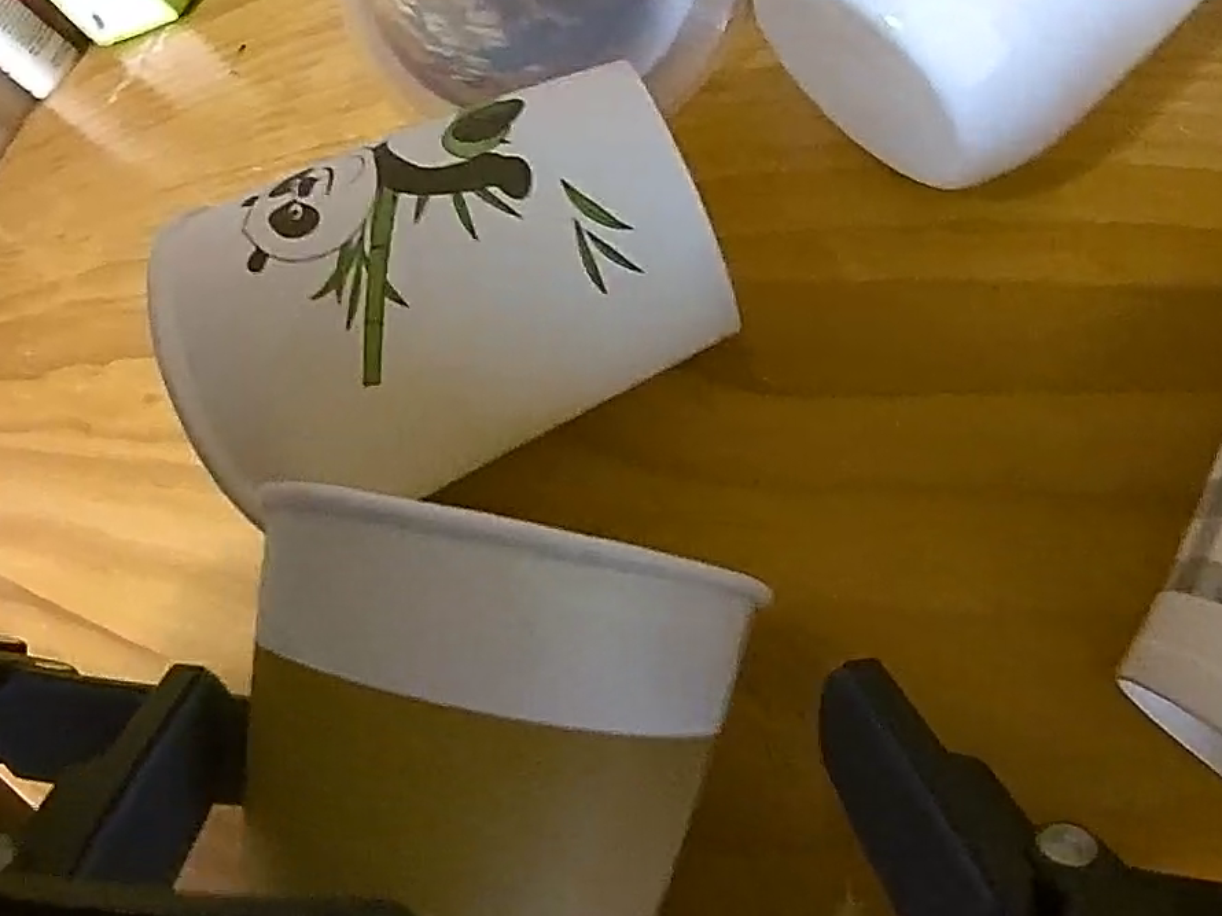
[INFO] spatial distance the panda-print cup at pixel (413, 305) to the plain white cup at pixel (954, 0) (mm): 95
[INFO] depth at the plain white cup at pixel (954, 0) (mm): 106
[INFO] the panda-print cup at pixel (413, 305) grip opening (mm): 52
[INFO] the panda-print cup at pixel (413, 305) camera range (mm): 117
